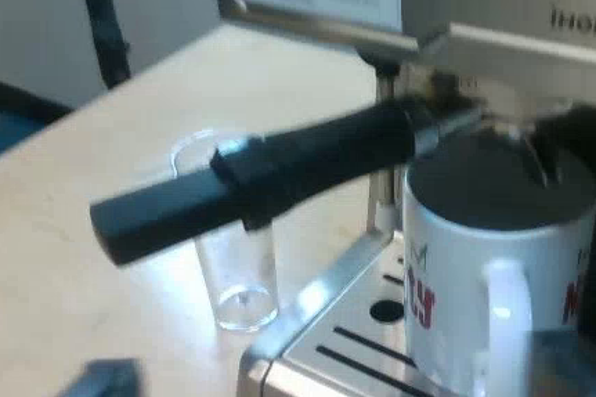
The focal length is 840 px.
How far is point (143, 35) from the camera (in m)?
1.657
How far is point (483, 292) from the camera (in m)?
0.339
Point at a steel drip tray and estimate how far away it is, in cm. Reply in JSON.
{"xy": [332, 394], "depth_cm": 38.8}
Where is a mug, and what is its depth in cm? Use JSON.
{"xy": [498, 242], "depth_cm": 32.6}
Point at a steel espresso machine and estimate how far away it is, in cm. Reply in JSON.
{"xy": [569, 7], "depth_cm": 24.1}
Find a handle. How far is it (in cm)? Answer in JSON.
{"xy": [501, 370], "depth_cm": 31.1}
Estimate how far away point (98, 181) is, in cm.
64.7
